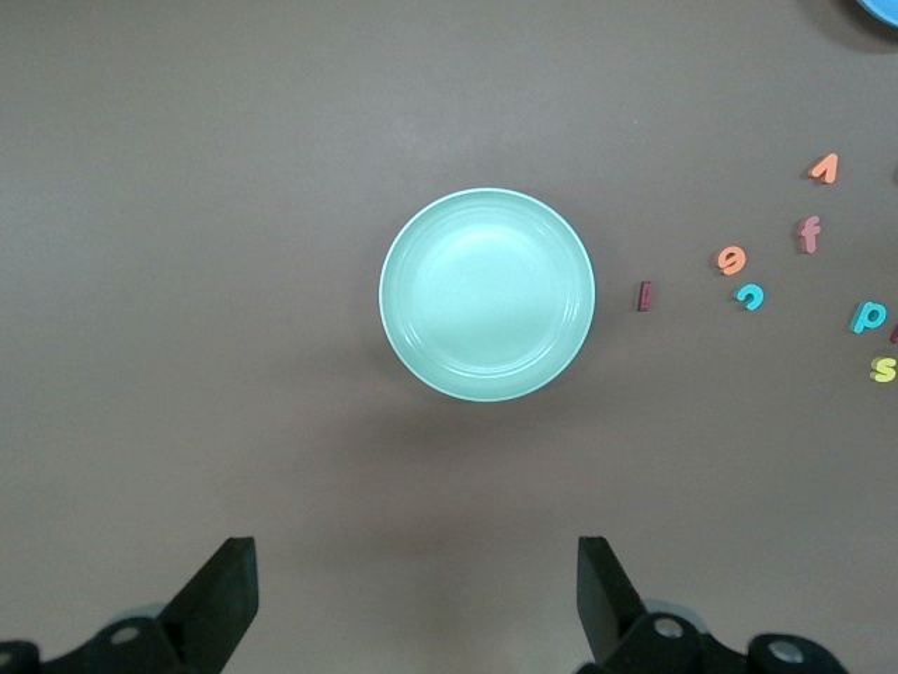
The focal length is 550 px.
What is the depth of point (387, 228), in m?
0.512
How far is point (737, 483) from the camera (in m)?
0.563
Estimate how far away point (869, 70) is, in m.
0.478
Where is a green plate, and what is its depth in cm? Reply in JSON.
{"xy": [486, 295], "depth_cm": 51.8}
